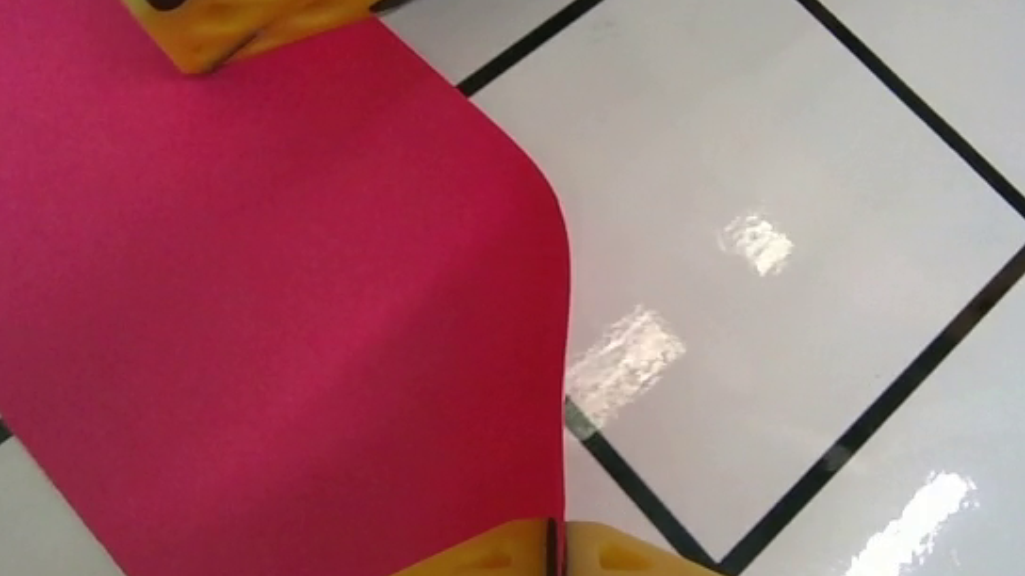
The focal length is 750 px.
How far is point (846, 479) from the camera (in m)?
0.136
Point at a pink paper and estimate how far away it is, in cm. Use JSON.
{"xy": [259, 294], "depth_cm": 13.5}
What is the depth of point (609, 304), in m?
0.141
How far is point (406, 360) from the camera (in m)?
0.134
